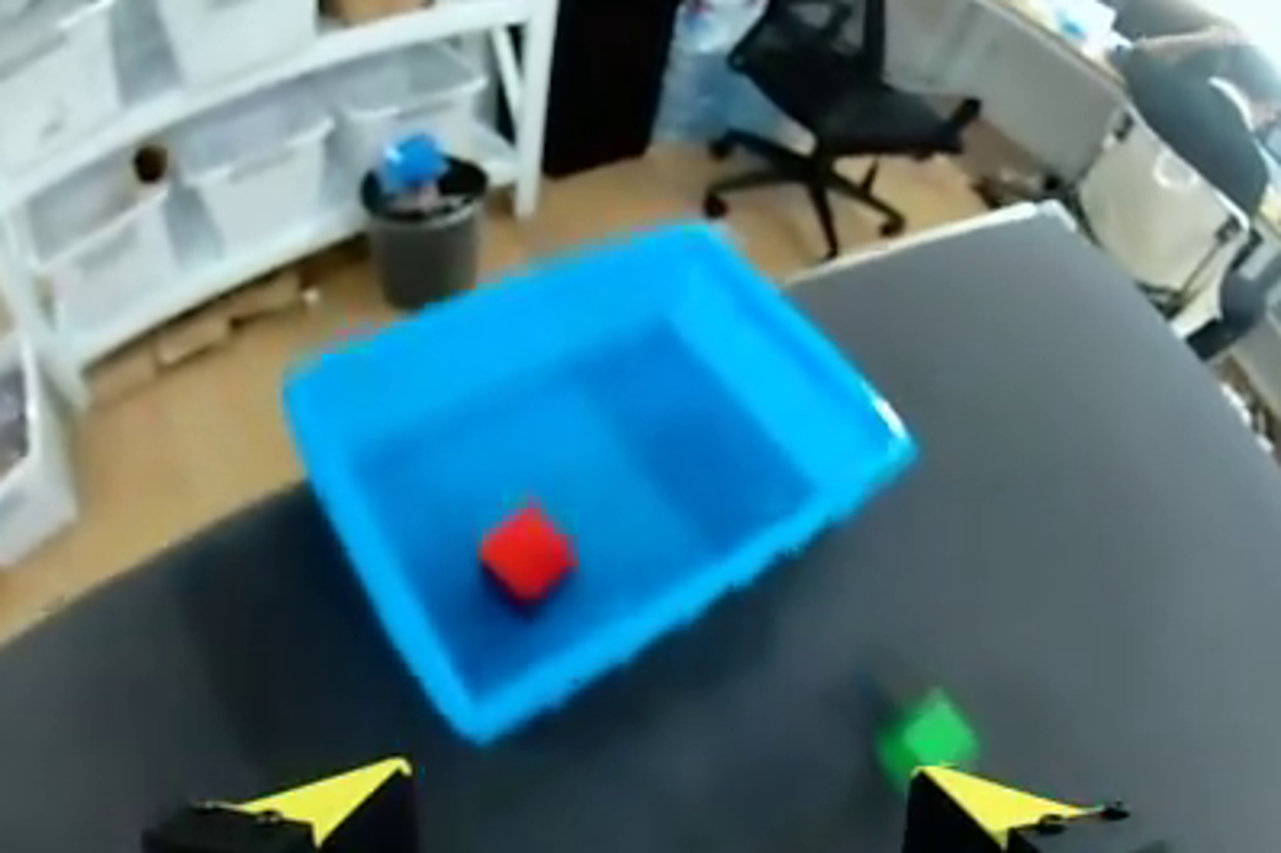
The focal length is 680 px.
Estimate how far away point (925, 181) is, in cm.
196.8
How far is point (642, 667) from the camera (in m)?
0.294
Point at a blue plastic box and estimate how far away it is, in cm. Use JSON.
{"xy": [635, 387], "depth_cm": 36.2}
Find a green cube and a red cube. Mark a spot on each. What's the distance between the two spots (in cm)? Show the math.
Green cube: at (928, 735), depth: about 27.2 cm
Red cube: at (526, 555), depth: about 27.4 cm
Gap across the image: about 19.0 cm
Depth gap = 27.4 - 27.2 = 0.2 cm
Straight-line distance = sqrt(gap across the image^2 + depth gap^2) = sqrt(19.0^2 + 0.2^2) = 19.0 cm
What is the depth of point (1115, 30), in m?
1.689
